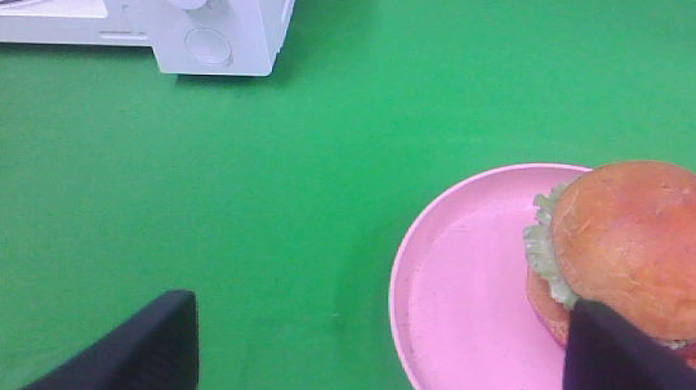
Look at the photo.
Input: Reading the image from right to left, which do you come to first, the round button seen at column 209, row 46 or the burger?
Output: the burger
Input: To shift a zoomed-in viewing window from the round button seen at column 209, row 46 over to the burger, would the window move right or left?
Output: right
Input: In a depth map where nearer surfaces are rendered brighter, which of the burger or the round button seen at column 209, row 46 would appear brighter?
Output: the burger
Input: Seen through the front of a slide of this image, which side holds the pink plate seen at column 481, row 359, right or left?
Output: right
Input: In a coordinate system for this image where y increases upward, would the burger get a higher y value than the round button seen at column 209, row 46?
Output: no
